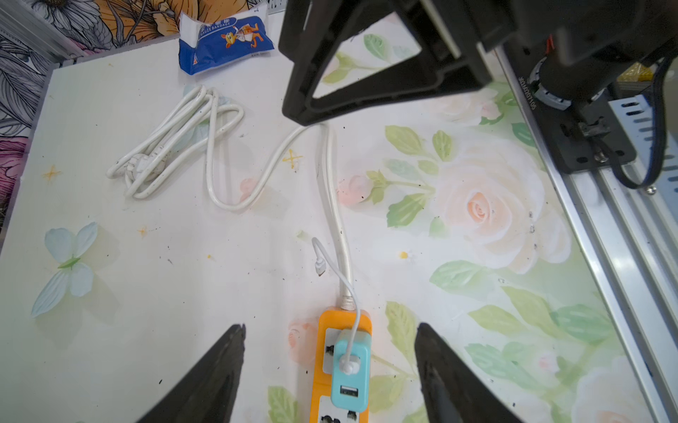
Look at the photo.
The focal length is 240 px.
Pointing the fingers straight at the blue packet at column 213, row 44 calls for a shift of 17.6 cm left and 12.7 cm up.
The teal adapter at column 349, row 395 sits 10.2 cm from the gripper's fingertips.
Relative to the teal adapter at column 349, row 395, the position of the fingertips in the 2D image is higher.
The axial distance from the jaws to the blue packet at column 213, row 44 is 35.2 cm.
